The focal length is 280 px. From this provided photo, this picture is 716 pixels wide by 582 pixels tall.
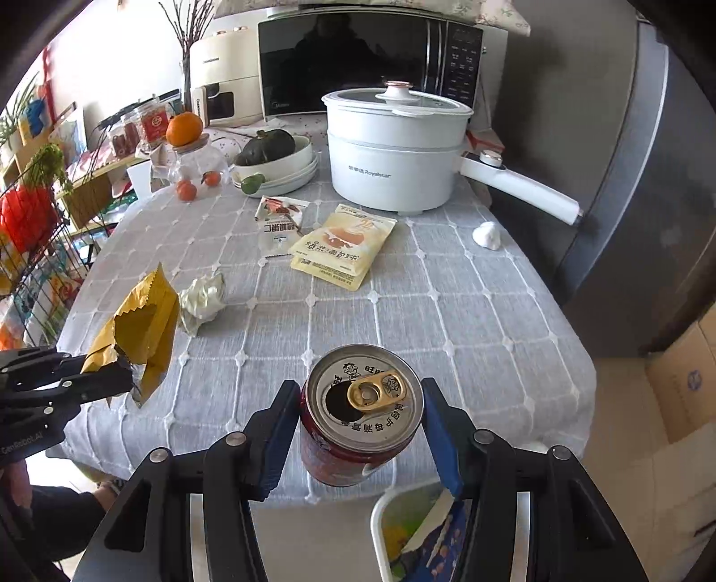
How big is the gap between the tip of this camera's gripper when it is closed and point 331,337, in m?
0.152

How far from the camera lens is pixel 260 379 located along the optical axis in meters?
0.246

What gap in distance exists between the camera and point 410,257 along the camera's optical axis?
353 millimetres

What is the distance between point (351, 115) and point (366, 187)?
114mm

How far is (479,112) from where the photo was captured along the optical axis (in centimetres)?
46.3

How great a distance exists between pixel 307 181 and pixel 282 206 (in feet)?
0.515

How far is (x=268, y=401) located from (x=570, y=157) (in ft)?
2.054

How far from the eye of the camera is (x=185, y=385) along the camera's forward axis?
0.768 ft

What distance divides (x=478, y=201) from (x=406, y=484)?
47.3cm

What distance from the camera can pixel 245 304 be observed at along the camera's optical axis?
302 mm

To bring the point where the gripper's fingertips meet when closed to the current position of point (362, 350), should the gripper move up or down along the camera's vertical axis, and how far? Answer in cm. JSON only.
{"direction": "up", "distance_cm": 2.1}

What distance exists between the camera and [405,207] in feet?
1.294

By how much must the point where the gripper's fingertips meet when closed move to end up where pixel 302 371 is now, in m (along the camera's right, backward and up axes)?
(-0.055, -0.124, -0.017)

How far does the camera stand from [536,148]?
0.452m

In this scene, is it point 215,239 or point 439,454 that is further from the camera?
point 215,239

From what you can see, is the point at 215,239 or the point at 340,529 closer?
the point at 340,529

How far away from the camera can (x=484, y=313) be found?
0.296 m

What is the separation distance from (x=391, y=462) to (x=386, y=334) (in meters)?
0.128

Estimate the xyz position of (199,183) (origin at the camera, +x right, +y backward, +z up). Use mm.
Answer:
(-354, -483, 289)

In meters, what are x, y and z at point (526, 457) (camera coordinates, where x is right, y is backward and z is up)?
(0.054, -0.068, -0.046)

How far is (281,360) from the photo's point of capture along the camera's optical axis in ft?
0.856

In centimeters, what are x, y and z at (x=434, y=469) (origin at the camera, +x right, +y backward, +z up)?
(6.4, -20.3, -13.2)

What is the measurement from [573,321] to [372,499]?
20.06 inches

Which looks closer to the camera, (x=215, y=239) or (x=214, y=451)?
(x=214, y=451)

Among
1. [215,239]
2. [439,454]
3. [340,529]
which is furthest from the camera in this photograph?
[215,239]

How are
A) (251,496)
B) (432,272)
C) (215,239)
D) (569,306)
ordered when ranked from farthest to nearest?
1. (569,306)
2. (215,239)
3. (432,272)
4. (251,496)

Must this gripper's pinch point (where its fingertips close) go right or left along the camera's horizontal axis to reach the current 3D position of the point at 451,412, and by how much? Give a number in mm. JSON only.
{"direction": "right", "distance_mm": 32}
